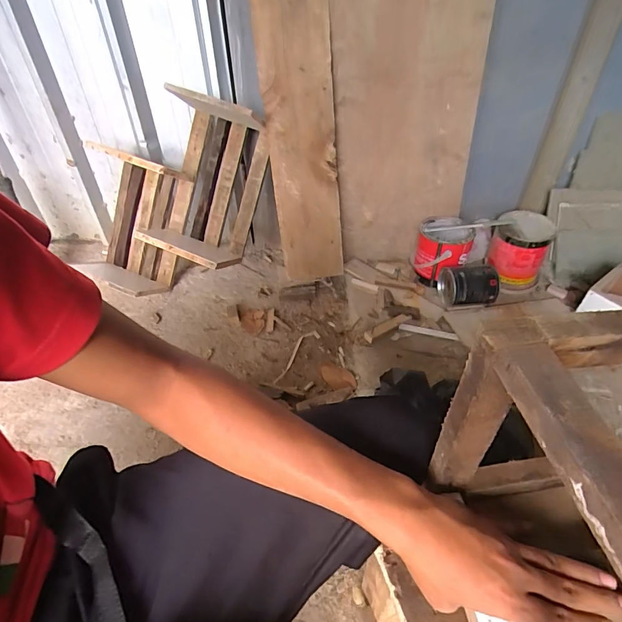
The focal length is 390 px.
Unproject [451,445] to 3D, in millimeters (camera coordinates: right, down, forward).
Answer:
(111, 106, 306)

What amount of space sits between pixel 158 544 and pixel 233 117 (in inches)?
39.42

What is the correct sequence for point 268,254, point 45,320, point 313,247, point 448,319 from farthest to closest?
point 268,254
point 313,247
point 448,319
point 45,320

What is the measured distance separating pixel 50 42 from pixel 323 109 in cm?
74.0

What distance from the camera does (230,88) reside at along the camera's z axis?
1.036 m

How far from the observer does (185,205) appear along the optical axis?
1.176 meters

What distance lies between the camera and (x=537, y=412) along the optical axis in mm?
202

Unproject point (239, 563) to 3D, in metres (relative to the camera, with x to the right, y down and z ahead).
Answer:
(-0.063, 0.223, 0.342)

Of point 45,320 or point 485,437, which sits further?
point 485,437

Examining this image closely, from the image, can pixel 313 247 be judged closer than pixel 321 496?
No

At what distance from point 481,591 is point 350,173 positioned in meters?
1.045

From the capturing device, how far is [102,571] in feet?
1.077

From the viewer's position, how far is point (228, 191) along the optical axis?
1.123 m

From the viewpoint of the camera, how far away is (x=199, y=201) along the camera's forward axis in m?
1.199

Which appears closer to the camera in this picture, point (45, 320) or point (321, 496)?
point (45, 320)

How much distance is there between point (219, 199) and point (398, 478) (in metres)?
0.977

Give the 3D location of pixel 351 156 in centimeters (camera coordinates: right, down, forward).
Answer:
(11.6, -43.7, 109.6)

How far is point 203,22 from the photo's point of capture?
0.936 metres

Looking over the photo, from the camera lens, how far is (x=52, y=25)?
3.253ft

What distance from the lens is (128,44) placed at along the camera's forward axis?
1.014 meters

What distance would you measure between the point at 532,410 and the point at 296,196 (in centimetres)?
98.5

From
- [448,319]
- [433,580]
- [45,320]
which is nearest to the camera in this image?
[45,320]

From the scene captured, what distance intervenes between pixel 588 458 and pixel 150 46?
4.136 ft
